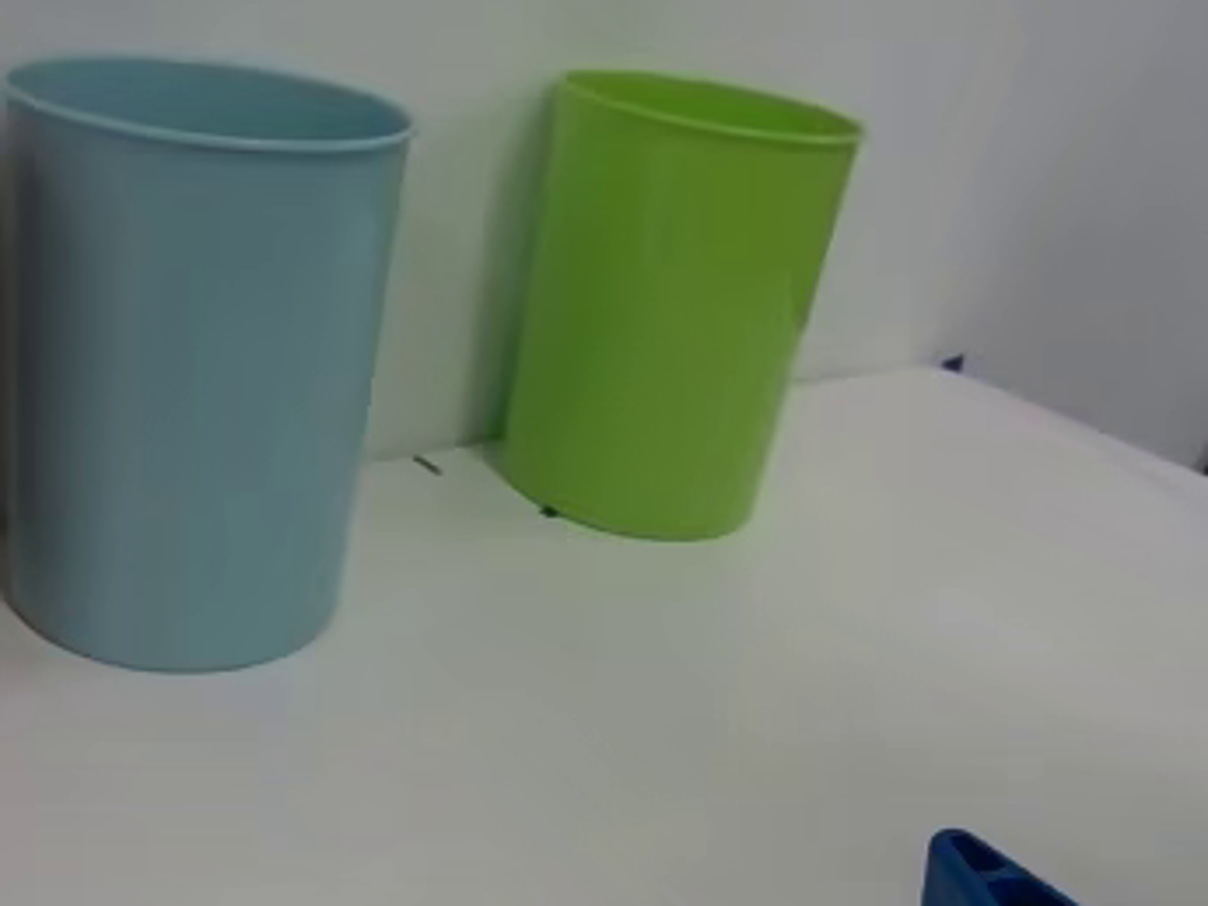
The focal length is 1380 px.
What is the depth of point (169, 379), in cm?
51.4
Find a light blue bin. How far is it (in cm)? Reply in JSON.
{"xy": [197, 306], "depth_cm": 50.0}
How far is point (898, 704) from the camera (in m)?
0.620
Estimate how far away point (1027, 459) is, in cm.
94.7
